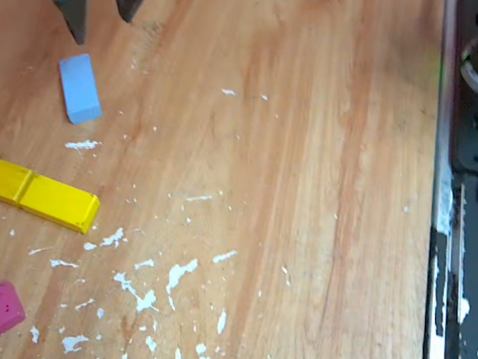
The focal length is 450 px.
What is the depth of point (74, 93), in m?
0.399
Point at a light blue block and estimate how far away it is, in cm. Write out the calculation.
Location: (75, 67)
Edge pixels: (72, 57), (86, 121)
Apparent size = sqrt((86 - 72)**2 + (121 - 57)**2) = 66 px
True size ~ 6.2 cm
Distance = focal length * true size / apparent size = 450 * 6.2 / 66 = 42.3 cm
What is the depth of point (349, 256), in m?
0.340
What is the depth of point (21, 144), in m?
0.399
